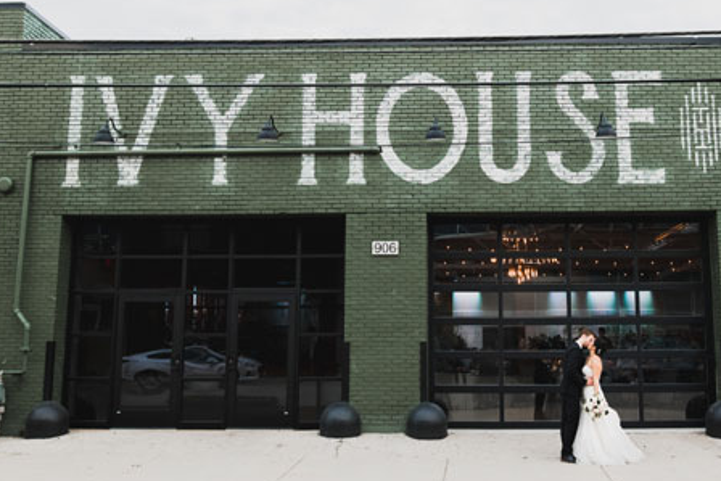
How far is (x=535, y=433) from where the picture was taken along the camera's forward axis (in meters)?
12.7

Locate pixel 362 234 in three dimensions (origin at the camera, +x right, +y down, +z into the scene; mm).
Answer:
(44, -109, 13083)

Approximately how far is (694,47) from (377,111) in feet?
17.6

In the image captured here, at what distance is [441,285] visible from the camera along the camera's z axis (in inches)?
530

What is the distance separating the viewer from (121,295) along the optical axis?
13786mm

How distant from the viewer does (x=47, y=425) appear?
1274 cm

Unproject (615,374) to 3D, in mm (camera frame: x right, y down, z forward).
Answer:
(4172, 2180, 13039)

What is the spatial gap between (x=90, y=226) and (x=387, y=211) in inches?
205

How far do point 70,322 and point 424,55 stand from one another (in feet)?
24.6

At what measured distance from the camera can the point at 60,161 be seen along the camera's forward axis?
13.7 m

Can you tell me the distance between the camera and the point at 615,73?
13.1m

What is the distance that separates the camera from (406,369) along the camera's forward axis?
1277 centimetres

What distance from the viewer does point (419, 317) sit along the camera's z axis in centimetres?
1289

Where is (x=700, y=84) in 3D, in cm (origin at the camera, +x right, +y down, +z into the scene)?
(561, -257, 1292)

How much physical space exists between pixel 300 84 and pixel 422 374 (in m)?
4.97

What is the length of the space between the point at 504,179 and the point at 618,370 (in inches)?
144

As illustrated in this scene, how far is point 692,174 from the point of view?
12710 millimetres

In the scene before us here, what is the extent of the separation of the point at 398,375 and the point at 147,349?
4.32 m
